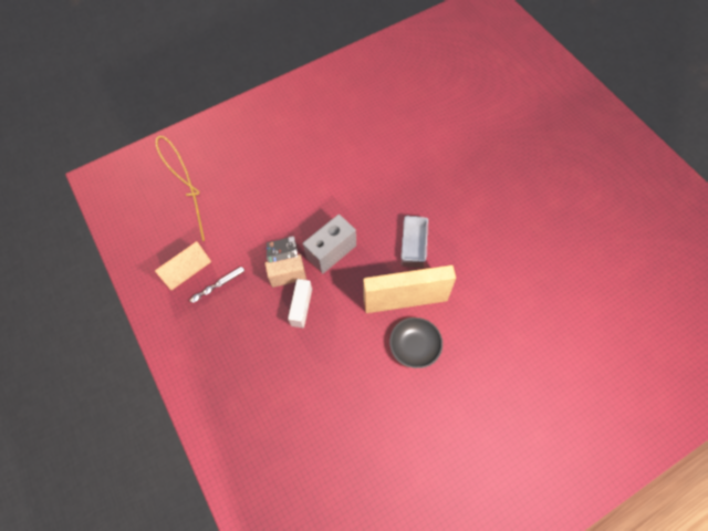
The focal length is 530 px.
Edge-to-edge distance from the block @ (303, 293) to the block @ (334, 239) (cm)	3.8
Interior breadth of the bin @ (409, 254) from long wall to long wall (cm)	4.2
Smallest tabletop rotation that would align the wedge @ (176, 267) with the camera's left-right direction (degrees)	40
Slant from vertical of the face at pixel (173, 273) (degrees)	24
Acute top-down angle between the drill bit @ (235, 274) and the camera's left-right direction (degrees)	35
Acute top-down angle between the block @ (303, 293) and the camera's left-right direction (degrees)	81
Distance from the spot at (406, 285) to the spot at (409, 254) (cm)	15.6
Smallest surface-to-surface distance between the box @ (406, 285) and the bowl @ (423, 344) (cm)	3.0
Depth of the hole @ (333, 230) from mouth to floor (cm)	1.7
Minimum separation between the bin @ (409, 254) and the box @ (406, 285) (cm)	5.2
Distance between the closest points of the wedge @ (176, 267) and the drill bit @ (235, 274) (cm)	4.4
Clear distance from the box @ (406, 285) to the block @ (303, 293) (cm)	10.6
